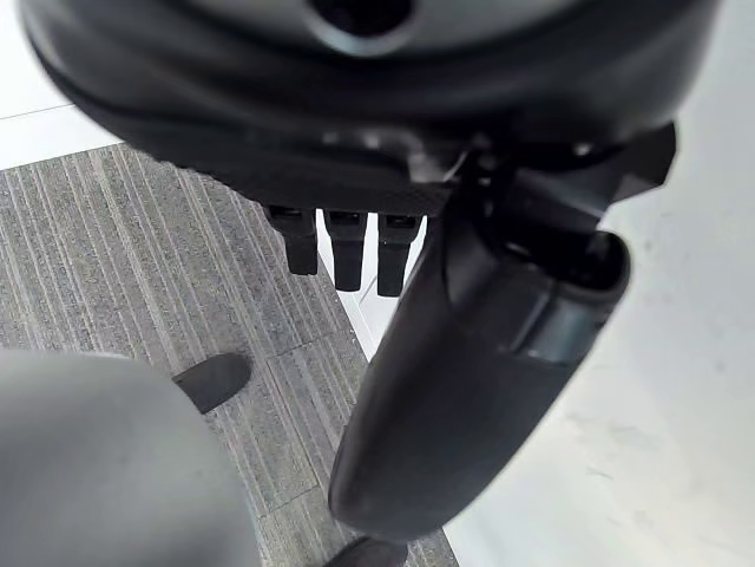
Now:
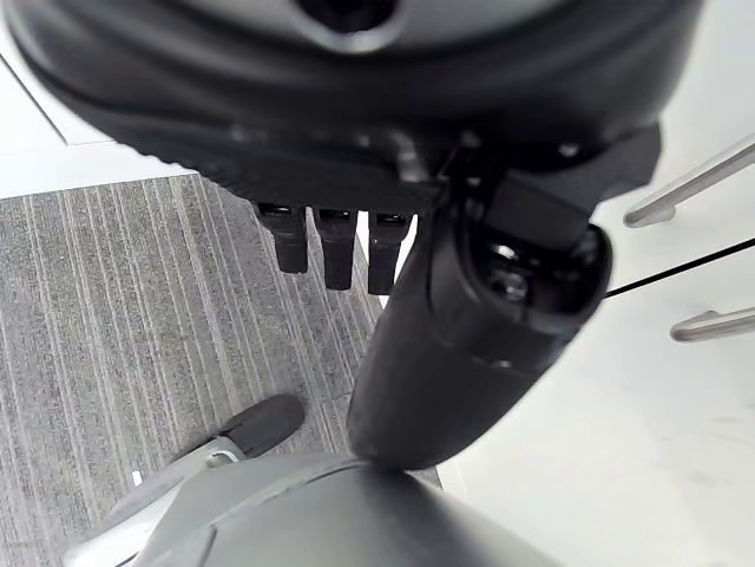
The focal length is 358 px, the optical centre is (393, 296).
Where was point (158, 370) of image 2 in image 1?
[95, 341]
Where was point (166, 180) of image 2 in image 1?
[86, 153]
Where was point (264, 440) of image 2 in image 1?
[208, 397]
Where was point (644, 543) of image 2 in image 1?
hidden
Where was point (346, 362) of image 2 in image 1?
[289, 318]
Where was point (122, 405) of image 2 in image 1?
hidden
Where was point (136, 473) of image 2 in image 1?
hidden
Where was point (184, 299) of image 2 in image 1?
[114, 270]
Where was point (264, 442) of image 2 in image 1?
[208, 400]
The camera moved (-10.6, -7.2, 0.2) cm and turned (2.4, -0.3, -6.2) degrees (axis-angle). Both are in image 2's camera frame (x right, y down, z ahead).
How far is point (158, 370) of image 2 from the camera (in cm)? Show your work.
Same point in image 1: (95, 341)
Lens distortion: small
Without the rotation = (95, 341) rotated by (-2.4, 0.3, 6.2) degrees = (93, 324)
Disparity in x = 93 - 158 = -65 px
Pixels from centre = 93 - 393 = -300 px
Depth = (focal length × move right - pixels from centre × move ahead) / disparity = (358 × (-10.6) - (-300) × 0.2) / (-65) = (-3794.8 - (-60)) / (-65) = -3734.8 / (-65) = 57.5 cm
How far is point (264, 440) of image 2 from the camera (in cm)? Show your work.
Same point in image 1: (208, 397)
Lens distortion: small
Without the rotation = (208, 397) rotated by (-2.4, 0.3, 6.2) degrees = (198, 392)
Disparity in x = 198 - 264 = -66 px
Pixels from centre = 198 - 393 = -195 px
Depth = (focal length × move right - pixels from centre × move ahead) / disparity = (358 × (-10.6) - (-195) × 0.2) / (-66) = (-3794.8 - (-39)) / (-66) = -3755.8 / (-66) = 56.9 cm
